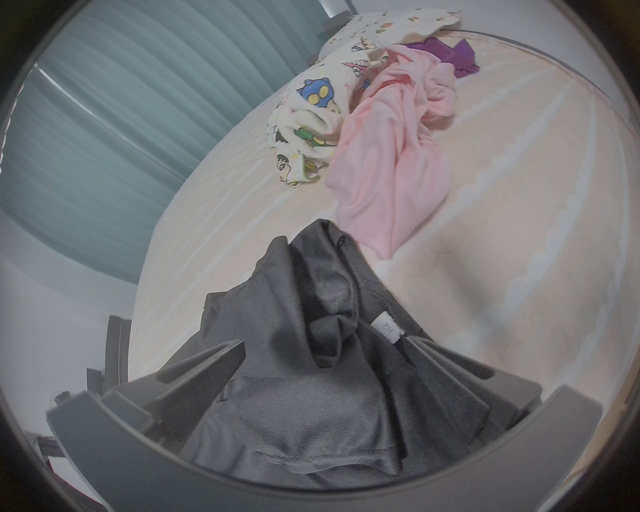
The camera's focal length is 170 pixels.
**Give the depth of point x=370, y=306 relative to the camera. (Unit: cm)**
Roughly 12.0 centimeters from the viewpoint.

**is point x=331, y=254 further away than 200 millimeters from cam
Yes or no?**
No

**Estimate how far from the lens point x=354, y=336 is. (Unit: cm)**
Maybe 10.2 centimeters.

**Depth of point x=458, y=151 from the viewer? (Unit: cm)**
Roughly 12.5 centimeters.

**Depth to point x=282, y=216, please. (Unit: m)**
It's about 0.207 meters away.

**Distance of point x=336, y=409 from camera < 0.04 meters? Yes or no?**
No

